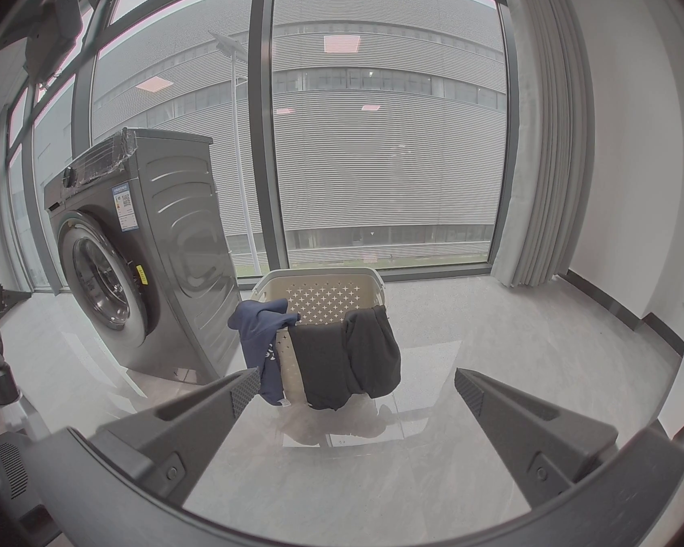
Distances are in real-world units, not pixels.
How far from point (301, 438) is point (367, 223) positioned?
107.8cm

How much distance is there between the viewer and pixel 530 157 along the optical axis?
77.3 cm

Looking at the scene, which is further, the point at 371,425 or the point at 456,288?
the point at 456,288

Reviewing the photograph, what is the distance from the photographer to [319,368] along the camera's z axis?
1.717 ft

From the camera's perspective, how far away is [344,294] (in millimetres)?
747

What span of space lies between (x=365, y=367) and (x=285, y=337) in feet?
0.70

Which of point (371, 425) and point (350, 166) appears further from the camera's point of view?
point (350, 166)

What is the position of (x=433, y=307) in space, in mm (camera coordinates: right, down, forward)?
(480, 181, 1043)

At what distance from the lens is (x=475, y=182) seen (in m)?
1.12

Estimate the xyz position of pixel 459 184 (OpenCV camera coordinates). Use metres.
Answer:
(0.717, -0.545, 1.122)

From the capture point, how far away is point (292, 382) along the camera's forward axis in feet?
1.97

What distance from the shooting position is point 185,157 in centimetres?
50.3

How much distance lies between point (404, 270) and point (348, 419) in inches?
38.04

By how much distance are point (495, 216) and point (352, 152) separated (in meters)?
1.06

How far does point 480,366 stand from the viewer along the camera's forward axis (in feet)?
2.24

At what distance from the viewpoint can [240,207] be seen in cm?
109.9

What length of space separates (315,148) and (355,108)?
30.6 cm

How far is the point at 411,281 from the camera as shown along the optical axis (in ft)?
4.22

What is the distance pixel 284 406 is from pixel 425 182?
1.28 m

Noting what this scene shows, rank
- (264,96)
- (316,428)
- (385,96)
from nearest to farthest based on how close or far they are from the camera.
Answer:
(316,428) < (264,96) < (385,96)

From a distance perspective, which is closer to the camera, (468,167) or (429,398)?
(429,398)

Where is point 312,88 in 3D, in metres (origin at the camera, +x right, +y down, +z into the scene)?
(-0.164, -0.950, 0.855)

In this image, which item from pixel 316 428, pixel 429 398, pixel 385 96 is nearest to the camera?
pixel 316 428
